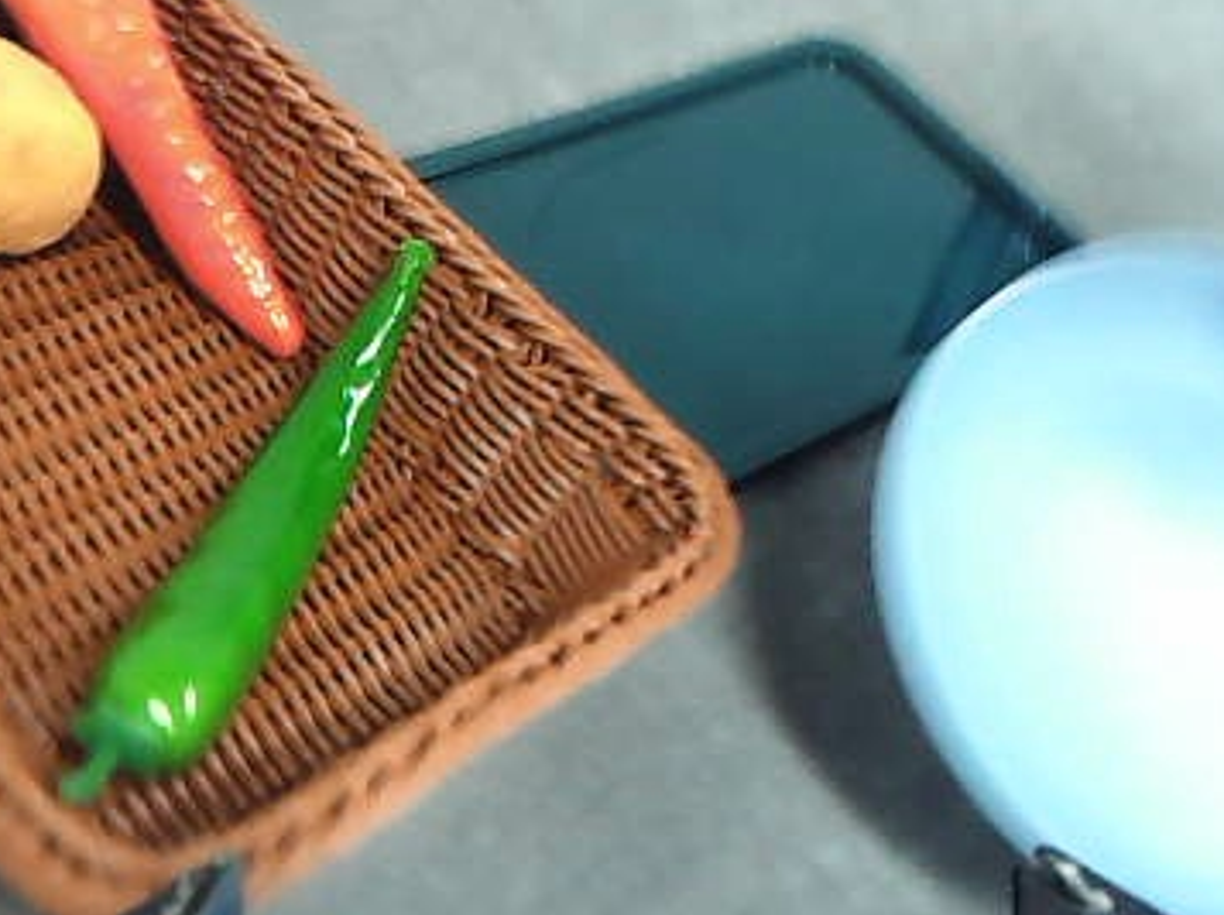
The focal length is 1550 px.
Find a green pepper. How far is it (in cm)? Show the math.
Pixel: (173, 683)
Edge pixels: (223, 505), (312, 564)
Span in pixels = √((312 - 223)² + (564 - 505)²) = 107 px
Real span ≈ 2.6 cm
Distance from the camera = focal length × real span / span in pixels = 1550 × 2.6 / 107 = 37.7 cm
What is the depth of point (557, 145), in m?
0.550
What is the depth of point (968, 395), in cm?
42.9
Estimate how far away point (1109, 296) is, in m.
0.449
